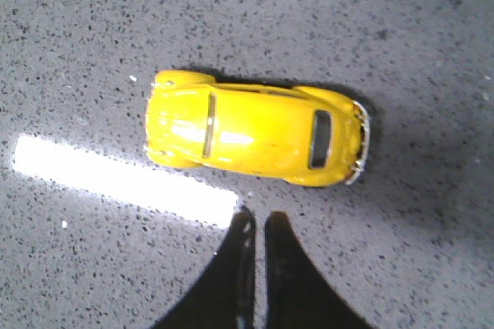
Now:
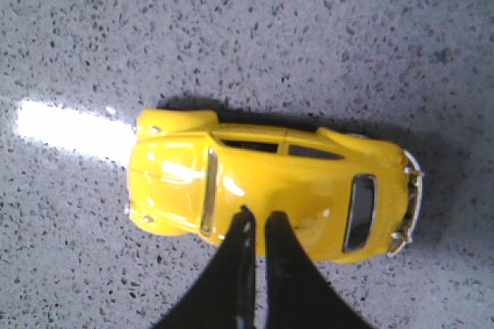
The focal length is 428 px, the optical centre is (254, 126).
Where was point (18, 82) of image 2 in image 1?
[61, 57]
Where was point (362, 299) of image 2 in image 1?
[329, 227]
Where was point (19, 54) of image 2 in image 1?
[63, 35]
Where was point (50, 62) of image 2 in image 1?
[87, 41]
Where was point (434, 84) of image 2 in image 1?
[378, 55]
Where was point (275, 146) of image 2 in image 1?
[258, 91]
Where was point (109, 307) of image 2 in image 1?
[124, 239]
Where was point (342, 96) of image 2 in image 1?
[310, 65]
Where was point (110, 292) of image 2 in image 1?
[126, 226]
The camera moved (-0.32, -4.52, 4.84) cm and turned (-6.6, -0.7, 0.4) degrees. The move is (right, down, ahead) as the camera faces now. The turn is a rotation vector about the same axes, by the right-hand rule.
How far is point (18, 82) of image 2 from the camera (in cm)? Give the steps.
In image 1: (61, 57)
Lens distortion: small
Without the rotation = (61, 57) rotated by (6.6, 0.7, -0.4) degrees = (62, 7)
Shift in y = 7 - 82 = -75 px
Pixels from centre = 7 - 126 = -119 px
Depth = (focal length * move down - pixels from centre * move ahead) / shift = (428 * (-4.52) - (-119) * 4.84) / (-75) = (-1934.56 - (-575.96)) / (-75) = -1358.6 / (-75) = 18.1 cm
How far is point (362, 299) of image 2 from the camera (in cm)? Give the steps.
In image 1: (329, 227)
Lens distortion: small
Without the rotation = (329, 227) rotated by (6.6, 0.7, -0.4) degrees = (333, 176)
Shift in y = 176 - 299 = -123 px
Pixels from centre = 176 - 126 = 50 px
Depth = (focal length * move down - pixels from centre * move ahead) / shift = (428 * (-4.52) - 50 * 4.84) / (-123) = (-1934.56 - 242) / (-123) = -2176.56 / (-123) = 17.7 cm
